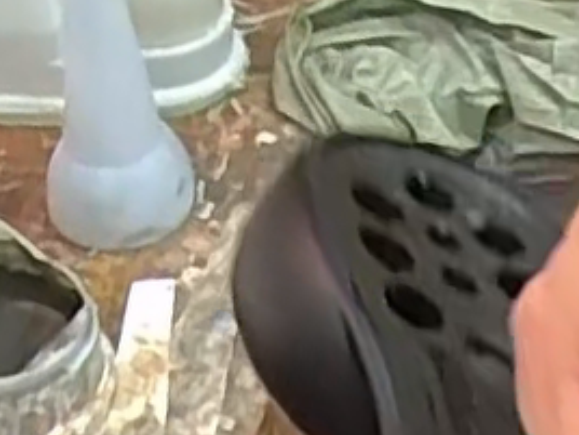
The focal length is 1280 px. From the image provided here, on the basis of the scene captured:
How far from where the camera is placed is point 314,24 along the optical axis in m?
0.681

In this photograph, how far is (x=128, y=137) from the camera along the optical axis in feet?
1.912

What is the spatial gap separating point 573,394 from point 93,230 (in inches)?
17.31

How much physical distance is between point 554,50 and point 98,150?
0.810ft

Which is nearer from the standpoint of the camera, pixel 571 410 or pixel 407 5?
pixel 571 410

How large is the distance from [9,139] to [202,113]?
100mm

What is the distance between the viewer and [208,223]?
0.603 metres

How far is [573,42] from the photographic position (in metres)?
0.671

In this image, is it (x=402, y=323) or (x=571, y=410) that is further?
(x=402, y=323)

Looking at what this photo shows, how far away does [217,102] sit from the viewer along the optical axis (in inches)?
26.26

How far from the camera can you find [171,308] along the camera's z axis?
1.831ft

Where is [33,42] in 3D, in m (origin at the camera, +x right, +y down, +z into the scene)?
(-0.127, -0.087, 0.626)

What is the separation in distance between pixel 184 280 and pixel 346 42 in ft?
0.597

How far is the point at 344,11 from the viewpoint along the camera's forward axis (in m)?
0.689

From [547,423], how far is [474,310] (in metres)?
0.084

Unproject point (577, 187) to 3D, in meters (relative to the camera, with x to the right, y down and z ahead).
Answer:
(0.154, -0.017, 0.703)

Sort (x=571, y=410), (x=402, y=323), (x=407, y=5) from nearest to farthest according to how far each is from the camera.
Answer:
(x=571, y=410)
(x=402, y=323)
(x=407, y=5)

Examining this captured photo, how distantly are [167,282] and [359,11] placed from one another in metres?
0.213

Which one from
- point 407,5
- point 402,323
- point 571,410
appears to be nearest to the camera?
point 571,410

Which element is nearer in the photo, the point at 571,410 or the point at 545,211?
the point at 571,410

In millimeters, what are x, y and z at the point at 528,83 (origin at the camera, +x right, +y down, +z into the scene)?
(123, -69, 670)

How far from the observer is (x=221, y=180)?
2.056 ft

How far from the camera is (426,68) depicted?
69.5 cm
